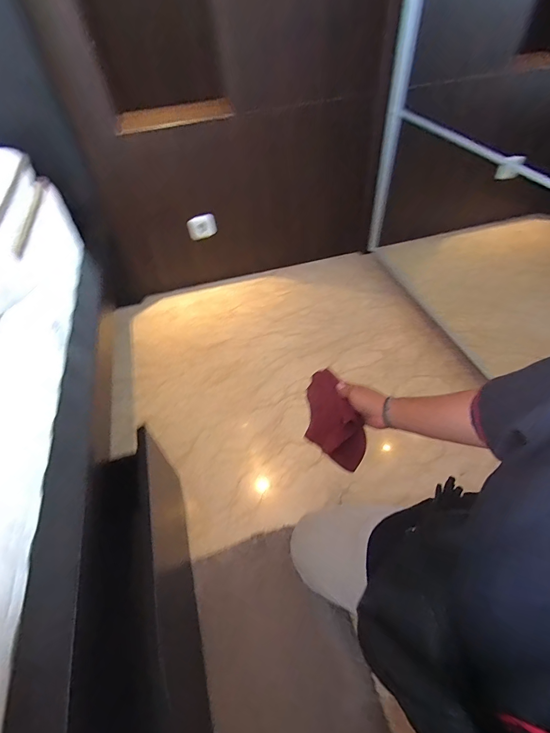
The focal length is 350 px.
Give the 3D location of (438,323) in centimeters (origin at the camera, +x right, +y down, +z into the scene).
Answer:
(58.1, -15.5, 123.9)

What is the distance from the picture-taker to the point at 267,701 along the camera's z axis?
65.9cm

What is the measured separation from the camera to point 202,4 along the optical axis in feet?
3.49

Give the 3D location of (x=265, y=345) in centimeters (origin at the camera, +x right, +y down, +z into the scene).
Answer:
(-3.4, -7.5, 123.9)

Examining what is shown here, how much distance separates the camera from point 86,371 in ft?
2.59

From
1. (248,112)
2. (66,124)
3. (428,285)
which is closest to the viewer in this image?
(66,124)

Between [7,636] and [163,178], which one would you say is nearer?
[7,636]

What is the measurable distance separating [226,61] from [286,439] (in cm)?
125.2

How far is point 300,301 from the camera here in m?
1.45

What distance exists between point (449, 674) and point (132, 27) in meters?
1.82

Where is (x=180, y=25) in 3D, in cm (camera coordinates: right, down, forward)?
(-31.2, -112.7, 114.8)

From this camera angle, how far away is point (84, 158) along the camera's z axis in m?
1.10

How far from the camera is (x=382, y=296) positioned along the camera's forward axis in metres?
1.34

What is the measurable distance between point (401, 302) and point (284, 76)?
0.86m

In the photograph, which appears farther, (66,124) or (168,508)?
(66,124)

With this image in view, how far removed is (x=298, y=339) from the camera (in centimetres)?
129.3

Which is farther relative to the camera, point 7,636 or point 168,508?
point 168,508

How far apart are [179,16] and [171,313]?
0.97 m

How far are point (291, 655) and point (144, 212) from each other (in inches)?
54.39

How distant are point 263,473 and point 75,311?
0.63m

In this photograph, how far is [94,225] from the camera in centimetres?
124.1

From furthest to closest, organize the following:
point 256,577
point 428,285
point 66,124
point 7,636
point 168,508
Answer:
point 428,285 → point 66,124 → point 168,508 → point 256,577 → point 7,636

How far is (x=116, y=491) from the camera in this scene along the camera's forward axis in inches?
27.98
